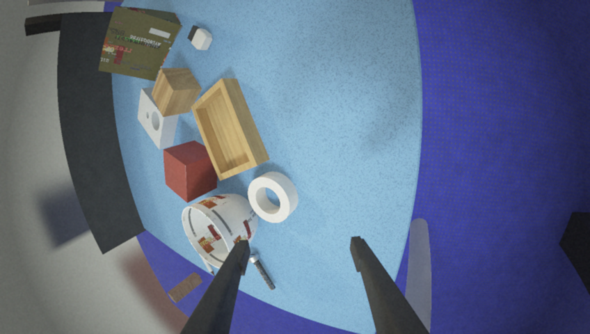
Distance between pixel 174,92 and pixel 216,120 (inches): 2.5
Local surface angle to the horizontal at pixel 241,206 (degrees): 75
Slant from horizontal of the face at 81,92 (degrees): 90
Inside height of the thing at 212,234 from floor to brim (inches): 2.4
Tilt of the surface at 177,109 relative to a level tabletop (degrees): 90
